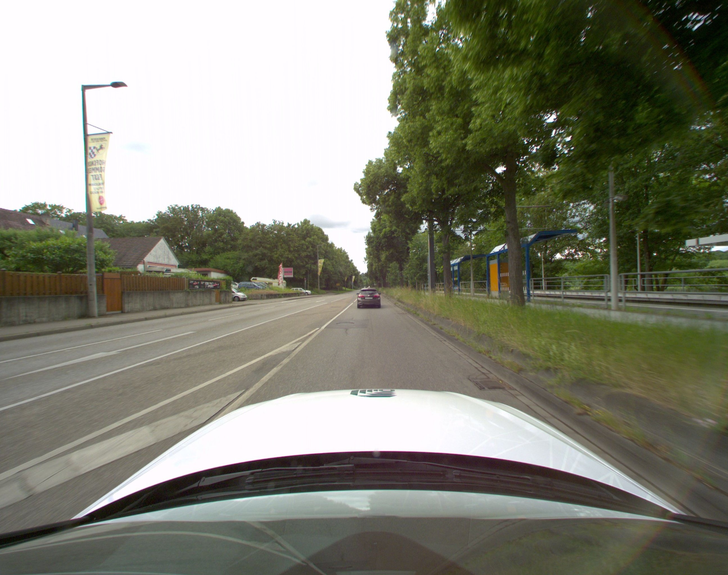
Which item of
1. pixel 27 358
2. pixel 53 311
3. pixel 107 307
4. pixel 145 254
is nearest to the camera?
pixel 27 358

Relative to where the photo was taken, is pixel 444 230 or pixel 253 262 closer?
pixel 444 230

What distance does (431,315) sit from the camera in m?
11.8

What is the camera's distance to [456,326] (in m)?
8.38

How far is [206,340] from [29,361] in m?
3.31

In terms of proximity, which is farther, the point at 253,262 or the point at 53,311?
the point at 253,262

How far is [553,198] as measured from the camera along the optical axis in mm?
5338

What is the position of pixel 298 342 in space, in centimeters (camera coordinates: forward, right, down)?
(764, -199, 156)

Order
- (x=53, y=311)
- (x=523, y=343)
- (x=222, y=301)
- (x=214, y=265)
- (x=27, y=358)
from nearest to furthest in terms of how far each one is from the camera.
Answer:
(x=523, y=343) < (x=27, y=358) < (x=53, y=311) < (x=222, y=301) < (x=214, y=265)

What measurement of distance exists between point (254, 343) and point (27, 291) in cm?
1134

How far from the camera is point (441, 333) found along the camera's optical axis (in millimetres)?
8336

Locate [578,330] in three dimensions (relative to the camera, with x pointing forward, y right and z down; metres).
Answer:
(4.66, 3.58, 0.75)

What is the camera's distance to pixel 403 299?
22.6m

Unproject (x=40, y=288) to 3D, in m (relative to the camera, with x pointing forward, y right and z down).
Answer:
(11.56, -13.92, 0.11)

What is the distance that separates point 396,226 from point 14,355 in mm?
16987

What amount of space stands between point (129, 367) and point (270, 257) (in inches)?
2202

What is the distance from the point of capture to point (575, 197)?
209 inches

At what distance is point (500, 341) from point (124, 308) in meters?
19.0

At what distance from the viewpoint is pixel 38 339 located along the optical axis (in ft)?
27.9

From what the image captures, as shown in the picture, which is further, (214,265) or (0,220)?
(214,265)

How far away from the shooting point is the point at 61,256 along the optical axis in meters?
16.4

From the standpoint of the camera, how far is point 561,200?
211 inches

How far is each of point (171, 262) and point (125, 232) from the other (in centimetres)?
3235
